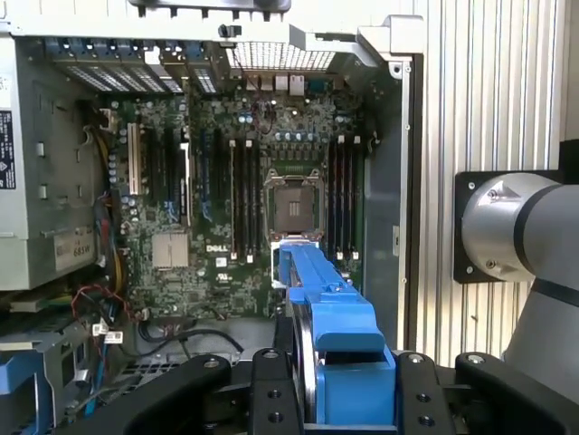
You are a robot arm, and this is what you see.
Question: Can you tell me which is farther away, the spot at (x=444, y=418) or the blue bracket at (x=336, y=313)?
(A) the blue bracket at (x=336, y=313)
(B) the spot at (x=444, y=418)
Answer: (A)

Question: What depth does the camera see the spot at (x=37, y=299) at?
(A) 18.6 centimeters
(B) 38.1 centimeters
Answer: (B)

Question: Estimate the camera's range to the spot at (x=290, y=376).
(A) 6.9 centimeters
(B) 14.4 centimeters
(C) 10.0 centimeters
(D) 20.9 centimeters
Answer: (C)

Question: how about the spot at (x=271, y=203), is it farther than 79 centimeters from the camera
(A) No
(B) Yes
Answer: (A)

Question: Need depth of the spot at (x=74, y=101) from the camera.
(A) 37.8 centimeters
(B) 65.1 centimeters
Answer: (A)

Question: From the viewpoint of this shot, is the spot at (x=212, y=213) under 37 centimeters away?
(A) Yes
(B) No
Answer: (B)

